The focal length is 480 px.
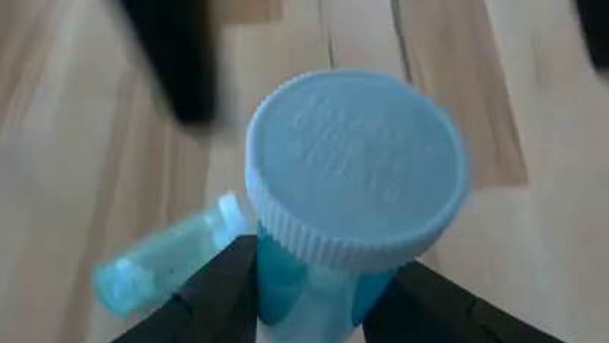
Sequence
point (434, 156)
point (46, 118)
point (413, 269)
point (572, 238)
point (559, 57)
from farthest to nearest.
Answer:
point (46, 118)
point (559, 57)
point (572, 238)
point (413, 269)
point (434, 156)

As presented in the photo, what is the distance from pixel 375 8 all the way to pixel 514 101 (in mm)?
83

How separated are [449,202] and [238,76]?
0.189 m

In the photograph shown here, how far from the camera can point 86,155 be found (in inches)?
8.97

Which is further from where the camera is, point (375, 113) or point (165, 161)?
point (165, 161)

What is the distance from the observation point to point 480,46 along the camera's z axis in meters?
0.225

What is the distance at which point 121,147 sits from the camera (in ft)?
0.745

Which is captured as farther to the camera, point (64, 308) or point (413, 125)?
point (64, 308)

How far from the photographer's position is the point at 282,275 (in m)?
0.080

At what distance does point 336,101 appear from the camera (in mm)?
69

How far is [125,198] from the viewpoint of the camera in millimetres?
214

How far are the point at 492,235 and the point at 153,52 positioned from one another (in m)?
0.155

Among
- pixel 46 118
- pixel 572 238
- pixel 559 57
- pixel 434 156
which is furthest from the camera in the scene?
pixel 46 118

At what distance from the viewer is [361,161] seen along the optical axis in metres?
0.064

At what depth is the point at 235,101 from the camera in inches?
9.08

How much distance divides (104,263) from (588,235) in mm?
190

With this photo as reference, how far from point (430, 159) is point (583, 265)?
5.57 inches

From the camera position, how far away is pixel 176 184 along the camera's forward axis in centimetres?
21.3

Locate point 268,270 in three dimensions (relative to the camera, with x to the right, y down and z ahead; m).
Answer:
(-0.006, 0.017, 0.084)

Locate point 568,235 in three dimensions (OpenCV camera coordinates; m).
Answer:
(0.096, 0.023, 0.181)

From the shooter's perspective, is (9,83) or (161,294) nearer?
(161,294)

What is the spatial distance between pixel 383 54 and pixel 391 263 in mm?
184

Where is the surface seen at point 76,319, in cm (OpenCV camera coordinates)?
(-9.3, 6.1, 19.0)
